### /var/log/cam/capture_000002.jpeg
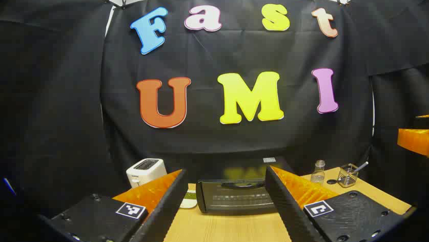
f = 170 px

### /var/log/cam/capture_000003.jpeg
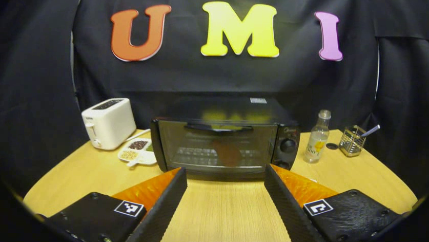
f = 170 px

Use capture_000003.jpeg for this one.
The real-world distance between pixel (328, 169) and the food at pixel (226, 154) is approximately 31 cm.
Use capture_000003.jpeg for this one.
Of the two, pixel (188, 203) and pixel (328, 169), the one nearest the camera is pixel (188, 203).
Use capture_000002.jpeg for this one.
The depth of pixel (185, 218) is 48 cm.
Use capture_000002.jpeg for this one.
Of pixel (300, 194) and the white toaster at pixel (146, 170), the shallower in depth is pixel (300, 194).
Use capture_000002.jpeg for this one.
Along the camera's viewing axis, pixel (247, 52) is 80 cm out.
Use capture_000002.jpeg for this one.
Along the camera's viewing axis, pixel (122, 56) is 78 cm out.
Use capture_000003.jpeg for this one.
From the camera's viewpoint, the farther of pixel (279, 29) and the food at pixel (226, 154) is pixel (279, 29).
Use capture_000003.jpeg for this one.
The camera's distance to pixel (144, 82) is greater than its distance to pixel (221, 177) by 25 cm.
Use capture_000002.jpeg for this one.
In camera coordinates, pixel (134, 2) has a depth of 77 cm.
